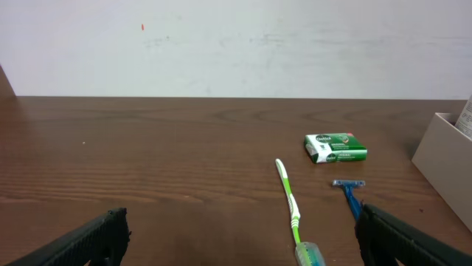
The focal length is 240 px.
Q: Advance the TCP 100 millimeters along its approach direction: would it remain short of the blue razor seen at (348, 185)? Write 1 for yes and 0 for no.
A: 1
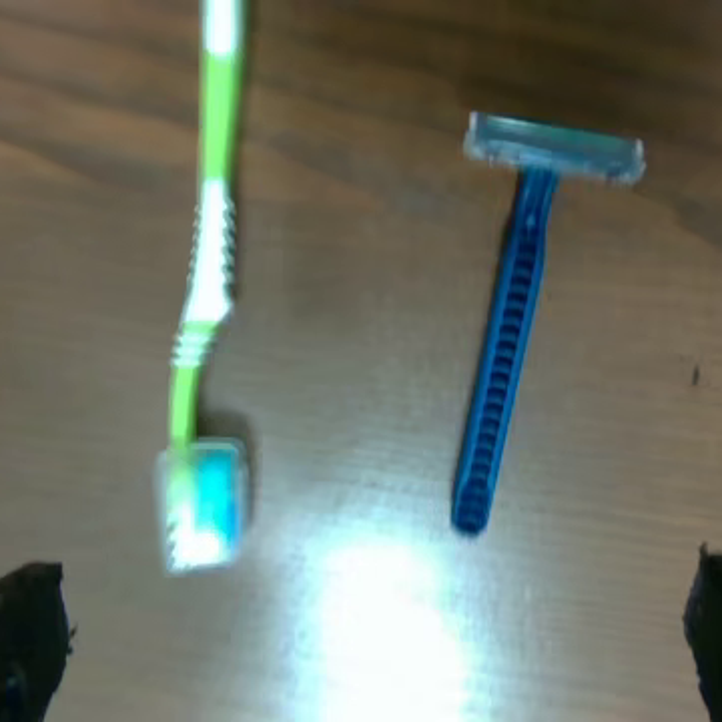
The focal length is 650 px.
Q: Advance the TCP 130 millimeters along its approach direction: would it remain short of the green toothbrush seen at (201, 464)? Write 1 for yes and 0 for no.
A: 0
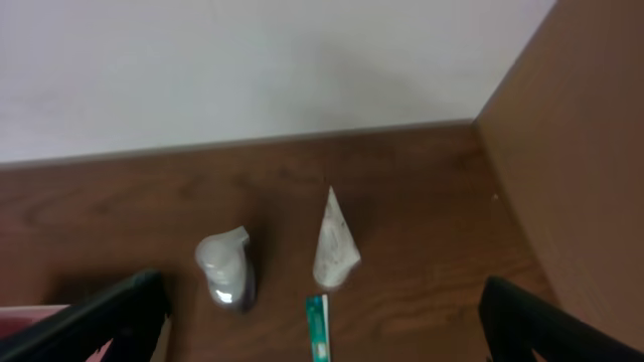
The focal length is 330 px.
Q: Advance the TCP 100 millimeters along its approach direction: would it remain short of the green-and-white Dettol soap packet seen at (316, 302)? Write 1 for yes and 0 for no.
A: 1
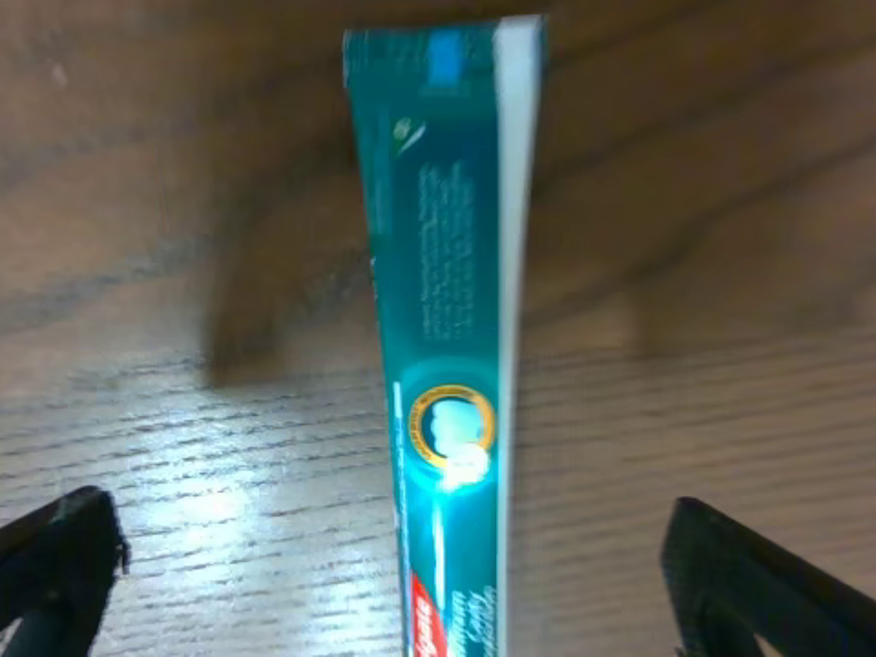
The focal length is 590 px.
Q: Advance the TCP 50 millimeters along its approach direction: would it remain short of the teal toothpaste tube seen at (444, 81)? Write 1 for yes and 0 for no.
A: 0
